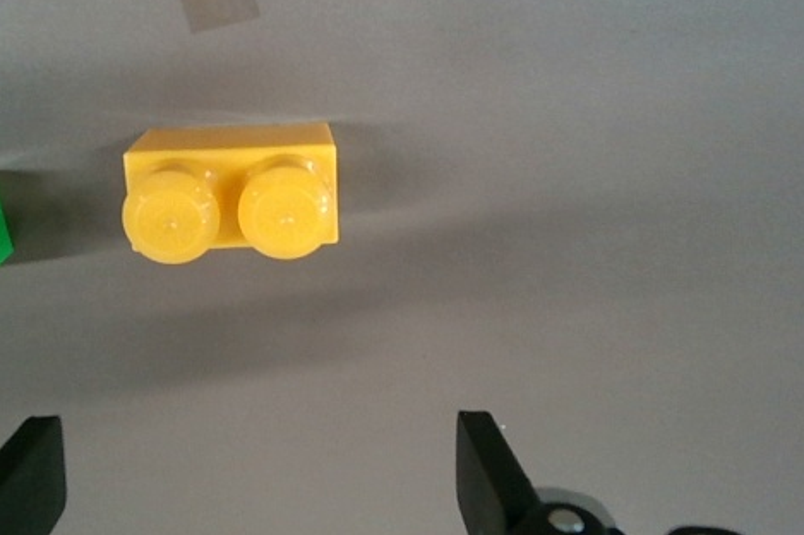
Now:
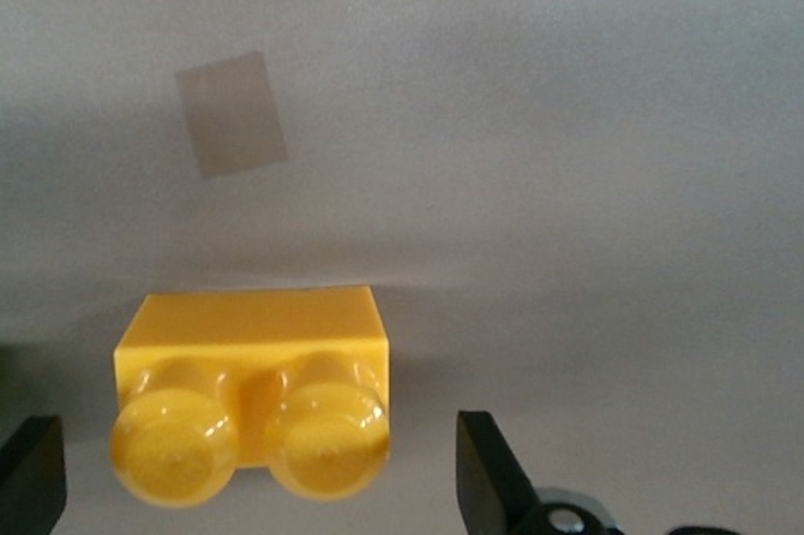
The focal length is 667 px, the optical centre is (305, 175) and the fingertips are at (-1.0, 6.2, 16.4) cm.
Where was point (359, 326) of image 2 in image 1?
[314, 138]
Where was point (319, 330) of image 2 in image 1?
[283, 141]
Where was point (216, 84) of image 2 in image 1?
out of view
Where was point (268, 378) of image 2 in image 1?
[242, 177]
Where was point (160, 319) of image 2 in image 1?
[158, 138]
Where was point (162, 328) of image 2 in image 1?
[160, 142]
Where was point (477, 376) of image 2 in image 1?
[418, 198]
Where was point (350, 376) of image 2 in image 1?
[305, 169]
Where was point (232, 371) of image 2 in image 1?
[215, 169]
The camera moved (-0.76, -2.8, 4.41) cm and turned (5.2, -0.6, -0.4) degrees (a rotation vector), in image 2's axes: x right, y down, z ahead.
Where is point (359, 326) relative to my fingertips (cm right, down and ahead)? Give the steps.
Match in image 1: (314, 138)
Lens distortion: small
Without the rotation = (314, 138) rotated by (-5.2, 0.6, 0.4) degrees = (321, 199)
Disparity in y = 199 - 326 = -127 px
Pixels from centre = 199 - 175 = 24 px
Depth = (focal length · move down - pixels from centre · move ahead) / disparity = (667 · (-2.8) - 24 · 4.41) / (-127) = (-1867.6 - 105.84) / (-127) = -1973.44 / (-127) = 15.5 cm
Right of the camera = (x - centre x) · depth / focal length = (359 - 305) · 15.5 / 667 = 1.3 cm
Down from the camera = (y - centre y) · depth / focal length = (326 - 175) · 15.5 / 667 = 3.5 cm
From the fingertips = (right, down, depth) - fingertips = (1.3, 3.5, 15.5) - (-1.0, 6.2, 16.4) = (2.3, -2.7, -0.9) cm
Between the fingers? no
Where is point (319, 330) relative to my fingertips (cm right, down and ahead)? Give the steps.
Match in image 1: (283, 141)
Lens distortion: small
Without the rotation = (283, 141) rotated by (-5.2, 0.6, 0.4) degrees = (290, 201)
Disparity in y = 201 - 330 = -129 px
Pixels from centre = 201 - 175 = 26 px
Depth = (focal length · move down - pixels from centre · move ahead) / disparity = (667 · (-2.8) - 26 · 4.41) / (-129) = (-1867.6 - 114.66) / (-129) = -1982.26 / (-129) = 15.4 cm
Right of the camera = (x - centre x) · depth / focal length = (319 - 305) · 15.4 / 667 = 0.3 cm
Down from the camera = (y - centre y) · depth / focal length = (330 - 175) · 15.4 / 667 = 3.6 cm
From the fingertips = (right, down, depth) - fingertips = (0.3, 3.6, 15.4) - (-1.0, 6.2, 16.4) = (1.3, -2.6, -1.0) cm
Between the fingers? no
